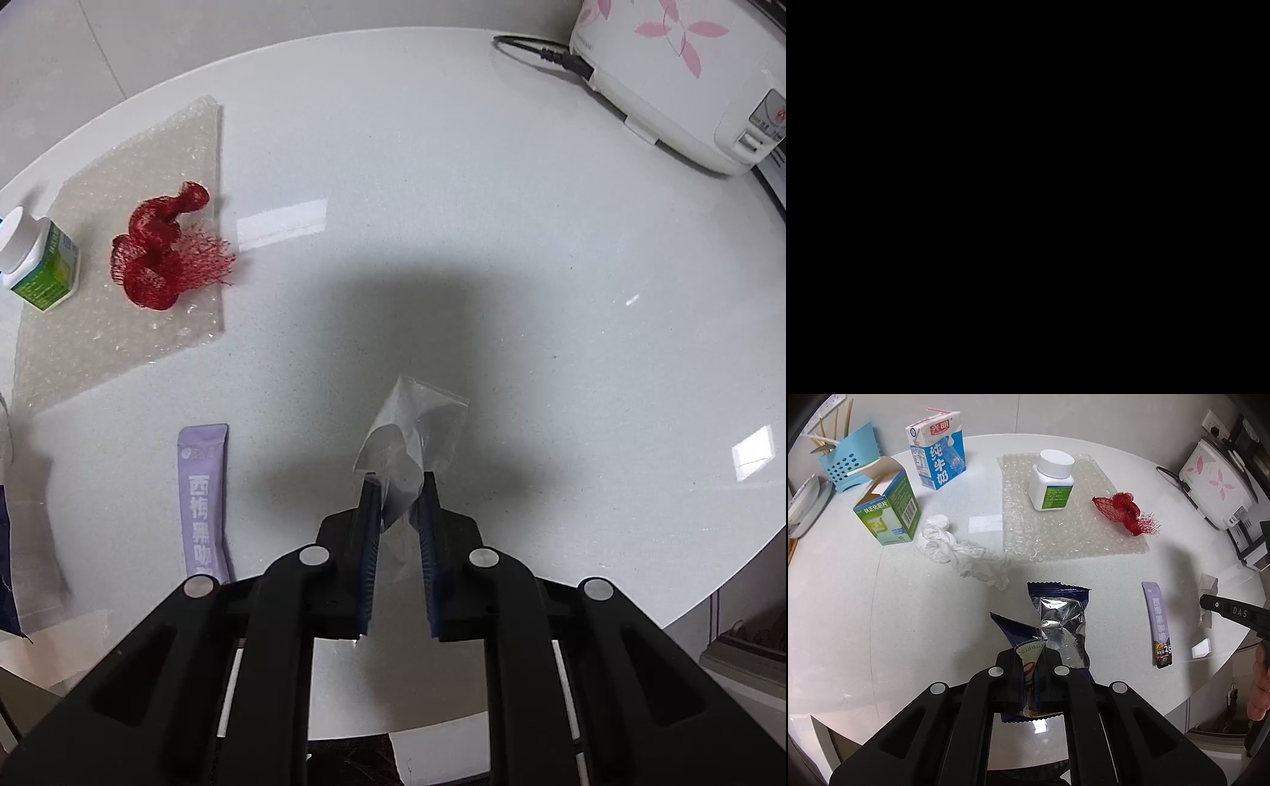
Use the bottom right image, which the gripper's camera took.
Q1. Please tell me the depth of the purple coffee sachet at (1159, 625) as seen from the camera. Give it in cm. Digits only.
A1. 17.2

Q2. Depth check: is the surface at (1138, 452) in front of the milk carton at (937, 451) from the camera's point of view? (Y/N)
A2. N

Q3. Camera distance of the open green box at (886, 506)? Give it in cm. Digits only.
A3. 12.6

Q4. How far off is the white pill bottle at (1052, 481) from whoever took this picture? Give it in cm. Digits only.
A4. 16.5

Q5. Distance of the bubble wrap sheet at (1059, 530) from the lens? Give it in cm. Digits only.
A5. 20.4

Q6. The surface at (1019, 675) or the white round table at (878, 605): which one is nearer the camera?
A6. surface at (1019, 675)

